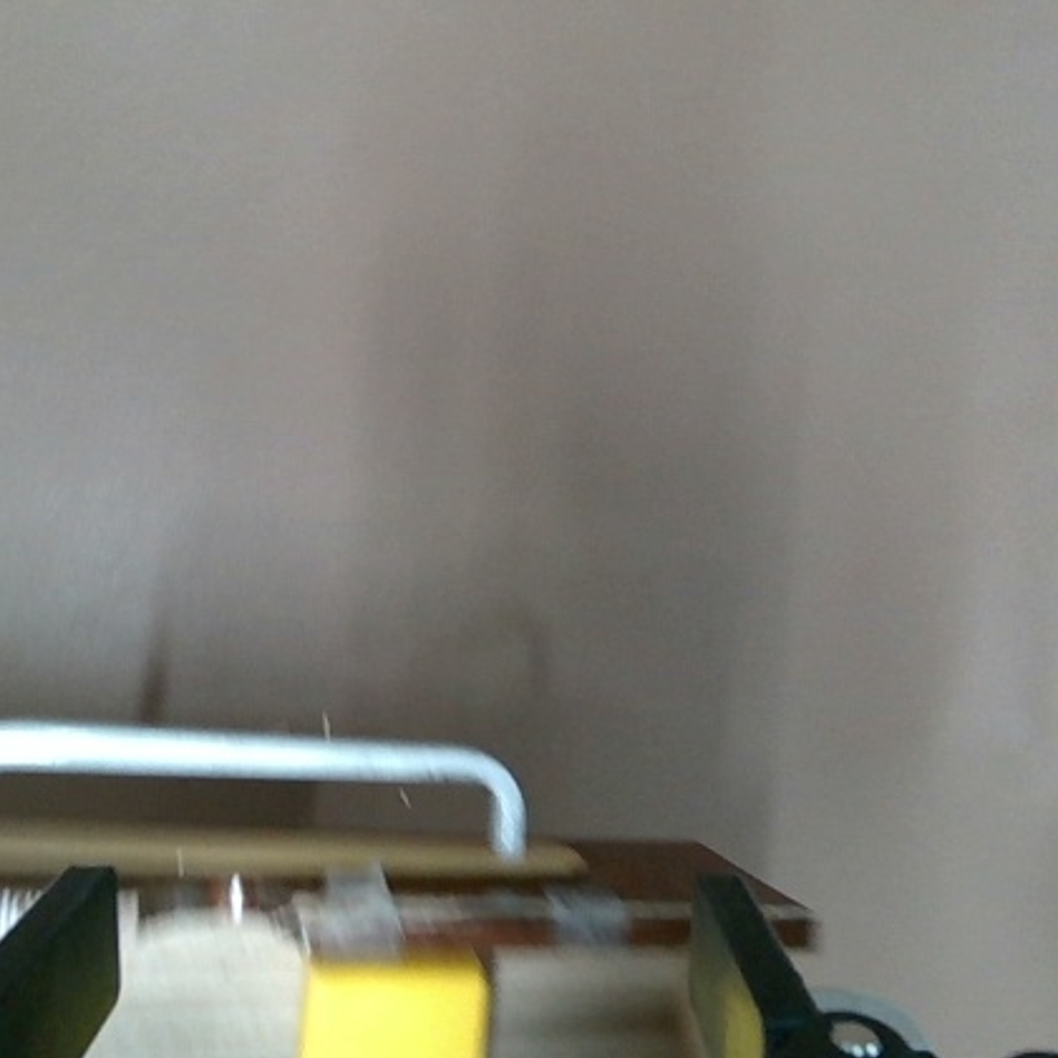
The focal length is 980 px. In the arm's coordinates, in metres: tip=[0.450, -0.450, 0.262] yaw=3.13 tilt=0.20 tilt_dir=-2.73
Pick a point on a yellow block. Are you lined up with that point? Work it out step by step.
Yellow block: pixel (391, 1041)
Spot straight below the gripper: (337, 666)
Error right in the image ≈ 0.005 m
Error up in the image ≈ -0.077 m
Image right, in the arm's axes = (cos(yaw), sin(yaw)) = (cos(3.13), sin(3.13)) = (-1.000, 0.012)
Image up, in the arm's axes = (-sin(yaw), cos(yaw)) = (-0.012, -1.000)
Move = error right × image right + error up × image up = 0.005 × (-1.000, 0.012) + (-0.077) × (-0.012, -1.000) = (-0.004, 0.077) m
Target = tip + move = (0.450, -0.450) + (-0.004, 0.077) = (0.446, -0.373) m
Length of the move = √((-0.004)² + 0.077²) = 0.077 m
Lined up (within 0.02 m)? 0.077 ≥ 0.02, so no
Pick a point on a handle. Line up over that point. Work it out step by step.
Handle: pixel (222, 756)
Spot straight below the gripper: (337, 666)
Error right in the image ≈ -0.043 m
Error up in the image ≈ -0.015 m
Image right, in the arm's axes = (cos(yaw), sin(yaw)) = (cos(3.13), sin(3.13)) = (-1.000, 0.012)
Image up, in the arm's axes = (-sin(yaw), cos(yaw)) = (-0.012, -1.000)
Move = error right × image right + error up × image up = -0.043 × (-1.000, 0.012) + (-0.015) × (-0.012, -1.000) = (0.043, 0.014) m
Target = tip + move = (0.450, -0.450) + (0.043, 0.014) = (0.493, -0.436) m
Length of the move = √(0.043² + 0.014²) = 0.045 m
Lined up already (within 0.02 m)? 0.045 ≥ 0.02, so no
